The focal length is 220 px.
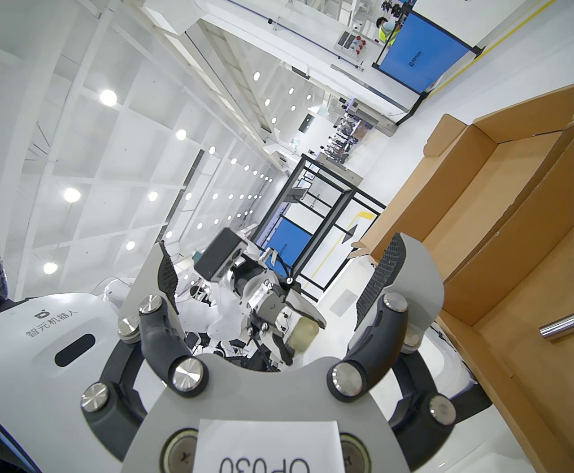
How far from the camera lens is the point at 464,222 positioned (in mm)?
363

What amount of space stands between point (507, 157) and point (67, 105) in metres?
3.497

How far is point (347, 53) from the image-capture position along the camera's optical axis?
2.605 m

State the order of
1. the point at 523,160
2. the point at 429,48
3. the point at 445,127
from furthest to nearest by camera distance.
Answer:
the point at 429,48
the point at 445,127
the point at 523,160

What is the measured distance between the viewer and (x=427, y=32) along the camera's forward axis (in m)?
2.230

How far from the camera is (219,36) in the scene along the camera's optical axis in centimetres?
324.7

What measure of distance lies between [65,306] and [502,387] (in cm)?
61.7

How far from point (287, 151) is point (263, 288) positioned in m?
5.120

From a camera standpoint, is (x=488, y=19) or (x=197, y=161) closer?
(x=488, y=19)

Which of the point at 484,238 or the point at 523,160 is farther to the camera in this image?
the point at 523,160

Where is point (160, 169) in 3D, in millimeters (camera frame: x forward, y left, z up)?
(3736, 2250, 901)

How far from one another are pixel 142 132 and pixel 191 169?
1250 millimetres

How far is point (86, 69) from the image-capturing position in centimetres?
210.4

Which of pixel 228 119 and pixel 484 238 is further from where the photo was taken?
pixel 228 119

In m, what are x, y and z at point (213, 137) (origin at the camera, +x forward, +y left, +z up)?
(4.389, 1.536, 1.709)

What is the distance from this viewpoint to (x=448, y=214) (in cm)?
41.7

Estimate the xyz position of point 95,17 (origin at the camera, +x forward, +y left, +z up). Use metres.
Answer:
(1.924, 1.978, 2.057)

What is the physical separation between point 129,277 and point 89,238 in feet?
4.652

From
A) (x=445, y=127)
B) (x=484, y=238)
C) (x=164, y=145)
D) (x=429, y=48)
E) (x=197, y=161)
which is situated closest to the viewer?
(x=484, y=238)

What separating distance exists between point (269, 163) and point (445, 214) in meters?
5.457

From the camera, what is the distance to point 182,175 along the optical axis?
422.3cm

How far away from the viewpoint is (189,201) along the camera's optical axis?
4723 mm

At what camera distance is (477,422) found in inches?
7.05
